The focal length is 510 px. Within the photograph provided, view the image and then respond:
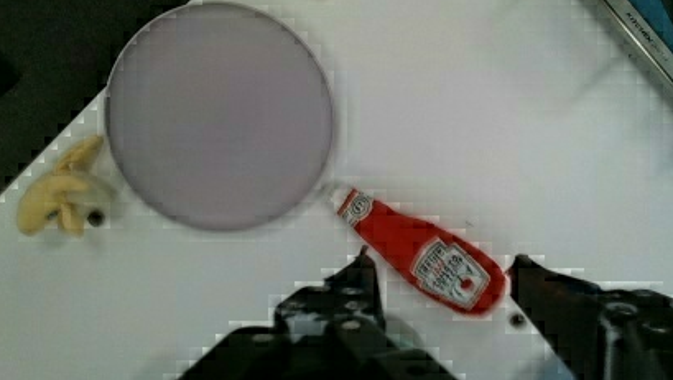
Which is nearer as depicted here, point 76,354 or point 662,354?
point 662,354

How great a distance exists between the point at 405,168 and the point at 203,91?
225mm

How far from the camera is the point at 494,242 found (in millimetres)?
553

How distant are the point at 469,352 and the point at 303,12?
1.352 ft

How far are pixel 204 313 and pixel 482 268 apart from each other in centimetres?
29.4

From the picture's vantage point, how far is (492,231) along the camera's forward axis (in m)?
0.552

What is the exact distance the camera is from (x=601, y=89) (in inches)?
21.77

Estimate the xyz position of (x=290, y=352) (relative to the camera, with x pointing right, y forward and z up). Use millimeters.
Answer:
(-10, 108, -34)

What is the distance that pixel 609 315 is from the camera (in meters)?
0.121

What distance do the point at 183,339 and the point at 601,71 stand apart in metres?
0.538

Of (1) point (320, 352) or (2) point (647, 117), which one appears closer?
(1) point (320, 352)

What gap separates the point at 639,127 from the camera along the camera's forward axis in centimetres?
55.6

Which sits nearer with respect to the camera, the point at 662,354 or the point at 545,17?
the point at 662,354

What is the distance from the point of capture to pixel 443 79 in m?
0.551

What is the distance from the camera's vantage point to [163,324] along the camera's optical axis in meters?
0.547

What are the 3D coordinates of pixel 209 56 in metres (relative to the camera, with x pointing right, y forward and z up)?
(-0.127, 0.512, 0.134)

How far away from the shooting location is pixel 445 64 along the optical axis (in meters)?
0.551

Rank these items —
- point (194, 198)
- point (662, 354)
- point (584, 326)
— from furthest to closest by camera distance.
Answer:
point (194, 198)
point (584, 326)
point (662, 354)

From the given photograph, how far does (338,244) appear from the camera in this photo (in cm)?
54.7

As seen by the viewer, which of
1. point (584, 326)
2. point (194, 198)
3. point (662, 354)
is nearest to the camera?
point (662, 354)

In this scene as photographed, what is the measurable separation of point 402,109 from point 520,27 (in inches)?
6.25

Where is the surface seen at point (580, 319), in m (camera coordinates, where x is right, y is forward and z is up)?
(0.065, 0.135, -0.035)

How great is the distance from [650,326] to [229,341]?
91 millimetres
